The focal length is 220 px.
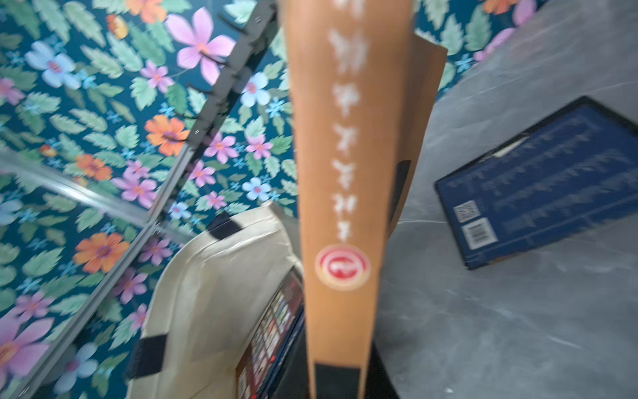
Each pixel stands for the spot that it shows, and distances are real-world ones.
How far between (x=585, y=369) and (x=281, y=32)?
2.037 ft

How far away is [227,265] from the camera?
1.182 ft

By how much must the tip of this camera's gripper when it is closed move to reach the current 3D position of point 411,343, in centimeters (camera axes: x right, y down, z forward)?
(11.4, 13.8, 21.0)

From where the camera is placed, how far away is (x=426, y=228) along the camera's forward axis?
0.378 m

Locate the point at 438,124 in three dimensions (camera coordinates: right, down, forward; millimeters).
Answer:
(242, -144, 488)

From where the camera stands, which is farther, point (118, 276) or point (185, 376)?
point (118, 276)

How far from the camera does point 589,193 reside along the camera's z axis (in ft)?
0.744

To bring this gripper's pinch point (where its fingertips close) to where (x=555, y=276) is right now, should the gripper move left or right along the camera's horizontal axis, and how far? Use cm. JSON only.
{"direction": "right", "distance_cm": 23.5}

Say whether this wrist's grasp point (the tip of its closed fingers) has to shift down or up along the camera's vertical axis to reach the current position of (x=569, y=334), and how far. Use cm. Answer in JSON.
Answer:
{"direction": "down", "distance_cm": 6.9}

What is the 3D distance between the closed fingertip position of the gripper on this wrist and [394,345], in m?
0.289

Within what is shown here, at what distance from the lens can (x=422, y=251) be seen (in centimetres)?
36.3

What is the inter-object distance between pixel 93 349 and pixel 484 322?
2.834ft

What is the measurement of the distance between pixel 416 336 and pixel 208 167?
0.652 m

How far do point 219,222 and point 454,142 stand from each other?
42.5cm

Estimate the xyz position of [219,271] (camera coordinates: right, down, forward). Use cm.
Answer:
(-17.2, 11.3, 35.4)

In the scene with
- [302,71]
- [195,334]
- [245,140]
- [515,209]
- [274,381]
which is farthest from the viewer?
[245,140]

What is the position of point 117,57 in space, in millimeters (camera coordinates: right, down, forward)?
(-450, -274, 478)

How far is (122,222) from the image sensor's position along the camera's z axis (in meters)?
0.725

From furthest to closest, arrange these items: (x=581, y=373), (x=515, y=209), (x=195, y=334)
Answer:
(x=195, y=334) → (x=515, y=209) → (x=581, y=373)

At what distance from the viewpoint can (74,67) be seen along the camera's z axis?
485mm

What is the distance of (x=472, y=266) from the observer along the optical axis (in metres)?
0.286

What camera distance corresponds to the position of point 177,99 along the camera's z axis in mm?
535

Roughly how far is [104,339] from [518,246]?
3.017 feet

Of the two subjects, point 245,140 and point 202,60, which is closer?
point 202,60

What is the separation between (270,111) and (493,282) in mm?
546

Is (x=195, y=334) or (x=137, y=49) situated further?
(x=137, y=49)

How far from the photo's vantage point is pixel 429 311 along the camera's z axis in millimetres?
307
